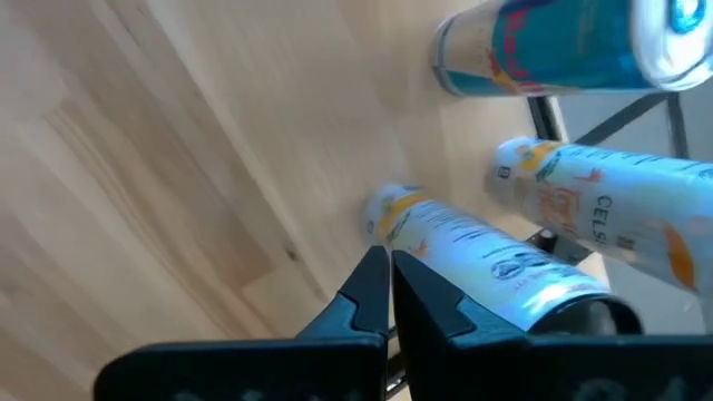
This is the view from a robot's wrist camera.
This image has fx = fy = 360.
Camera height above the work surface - 274 mm.
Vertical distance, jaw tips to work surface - 181 mm.
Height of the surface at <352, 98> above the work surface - 46 mm.
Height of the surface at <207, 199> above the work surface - 0 mm.
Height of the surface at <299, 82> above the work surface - 45 mm.
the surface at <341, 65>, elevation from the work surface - 46 mm.
